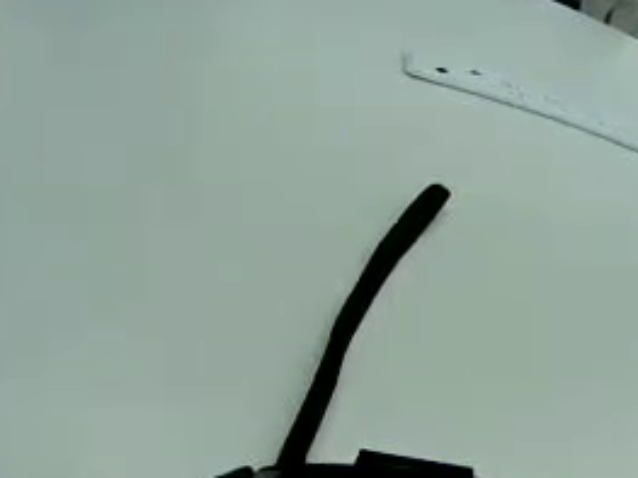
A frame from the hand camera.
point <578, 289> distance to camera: 0.232 m
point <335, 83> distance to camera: 0.341 m
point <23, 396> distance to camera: 0.148 m
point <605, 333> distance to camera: 0.212 m
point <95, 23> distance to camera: 0.375 m
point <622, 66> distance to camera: 0.604 m
